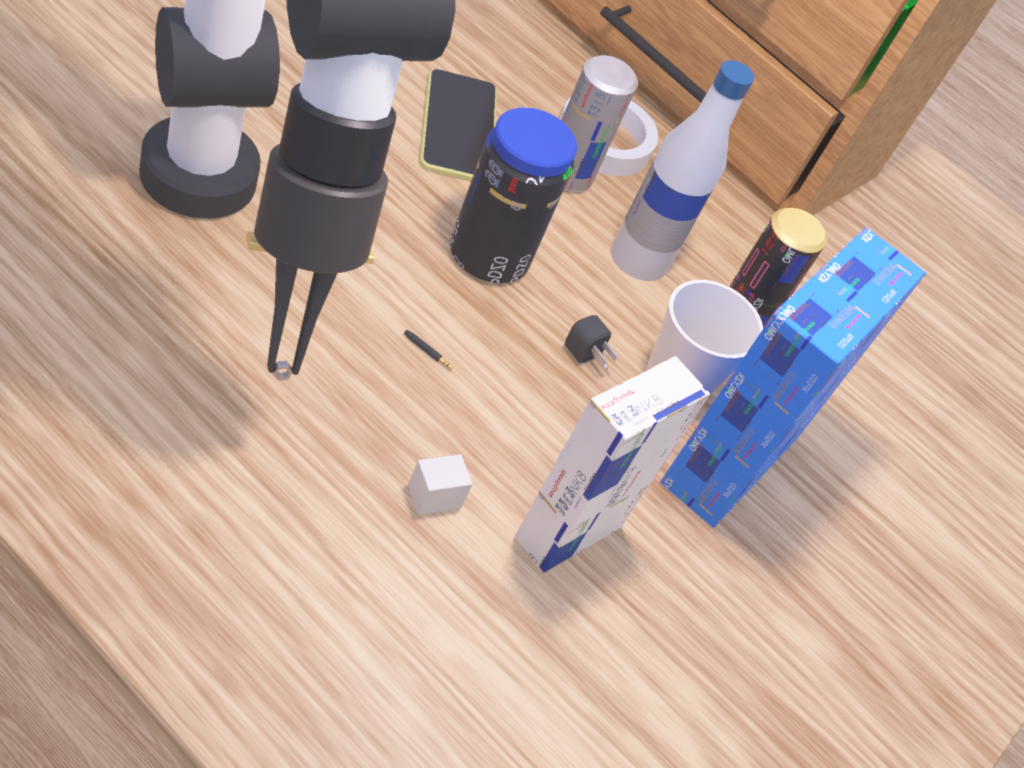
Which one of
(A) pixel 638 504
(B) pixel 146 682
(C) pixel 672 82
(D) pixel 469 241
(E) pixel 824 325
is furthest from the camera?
(C) pixel 672 82

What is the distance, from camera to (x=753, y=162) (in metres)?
1.375

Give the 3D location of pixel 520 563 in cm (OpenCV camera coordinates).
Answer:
(0.7, 13.9, 103.8)

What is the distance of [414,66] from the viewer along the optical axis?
137.0 cm

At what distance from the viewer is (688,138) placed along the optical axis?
1.159 meters

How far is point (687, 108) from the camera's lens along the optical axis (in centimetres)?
140.6

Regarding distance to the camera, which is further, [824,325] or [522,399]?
[522,399]

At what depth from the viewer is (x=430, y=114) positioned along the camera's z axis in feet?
4.327

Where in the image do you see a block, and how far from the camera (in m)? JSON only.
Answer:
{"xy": [439, 484], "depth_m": 1.018}

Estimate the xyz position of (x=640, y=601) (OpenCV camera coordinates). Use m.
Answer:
(0.101, 0.170, 1.049)

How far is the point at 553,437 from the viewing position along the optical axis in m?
1.125

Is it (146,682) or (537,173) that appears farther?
(537,173)

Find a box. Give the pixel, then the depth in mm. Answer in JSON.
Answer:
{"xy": [790, 374], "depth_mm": 979}

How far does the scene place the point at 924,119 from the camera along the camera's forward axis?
320.4 centimetres

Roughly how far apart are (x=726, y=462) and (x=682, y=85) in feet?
1.522

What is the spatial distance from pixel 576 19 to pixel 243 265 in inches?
20.88

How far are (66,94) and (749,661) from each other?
30.40 inches

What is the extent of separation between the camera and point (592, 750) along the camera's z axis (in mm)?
959

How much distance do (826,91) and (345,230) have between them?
0.614 meters
